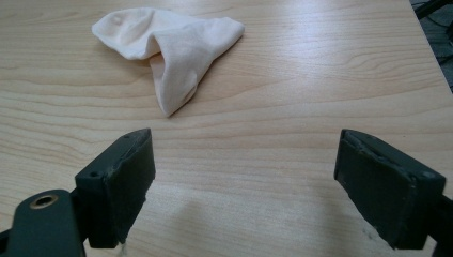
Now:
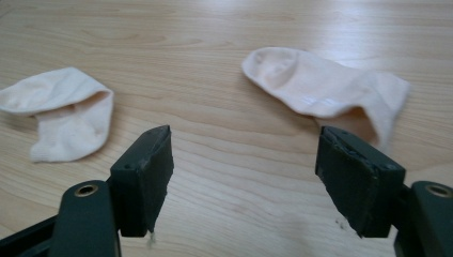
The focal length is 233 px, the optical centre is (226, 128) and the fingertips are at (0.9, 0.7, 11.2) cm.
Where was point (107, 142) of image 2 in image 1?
out of view
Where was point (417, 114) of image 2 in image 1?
[246, 50]
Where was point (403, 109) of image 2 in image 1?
[235, 48]
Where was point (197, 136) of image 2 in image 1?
[39, 96]
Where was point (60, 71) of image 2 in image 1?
out of view
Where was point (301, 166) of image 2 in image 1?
[127, 108]
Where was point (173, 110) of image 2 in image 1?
[26, 77]
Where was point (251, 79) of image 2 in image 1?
[100, 39]
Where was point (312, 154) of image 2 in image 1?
[140, 97]
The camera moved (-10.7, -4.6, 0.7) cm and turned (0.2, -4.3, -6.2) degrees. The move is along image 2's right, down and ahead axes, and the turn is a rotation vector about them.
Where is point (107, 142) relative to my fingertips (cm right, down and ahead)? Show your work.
Match in image 1: out of view, so can't triangulate
Estimated depth ~ 19.6 cm
Right of the camera = (x - centre x) * depth / focal length = (107 - 226) * 19.6 / 233 = -10.0 cm
Down from the camera = (y - centre y) * depth / focal length = (142 - 128) * 19.6 / 233 = 1.2 cm
From the fingertips = (right, down, depth) - fingertips = (-10.0, 1.2, 19.6) - (0.9, 0.7, 11.2) = (-10.9, 0.5, 8.4) cm
Between the fingers? no
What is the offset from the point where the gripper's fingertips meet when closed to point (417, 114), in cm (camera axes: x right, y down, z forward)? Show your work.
Match in image 1: (246, 50)
Lens distortion: small
Without the rotation = (246, 50) rotated by (-0.2, 4.3, 6.2) degrees = (272, 54)
Parallax in x = 272 - 417 = -145 px
Pixels from centre = 272 - 226 = 46 px
Depth = (focal length * move right - pixels from centre * move ahead) / parallax = (233 * (-10.7) - 46 * 0.7) / (-145) = (-2493.1 - 32.2) / (-145) = -2525.3 / (-145) = 17.4 cm
Right of the camera = (x - centre x) * depth / focal length = (417 - 226) * 17.4 / 233 = 14.3 cm
Down from the camera = (y - centre y) * depth / focal length = (114 - 128) * 17.4 / 233 = -1.0 cm
From the fingertips = (right, down, depth) - fingertips = (14.3, -1.0, 17.4) - (0.9, 0.7, 11.2) = (13.4, -1.7, 6.2) cm
Between the fingers? no
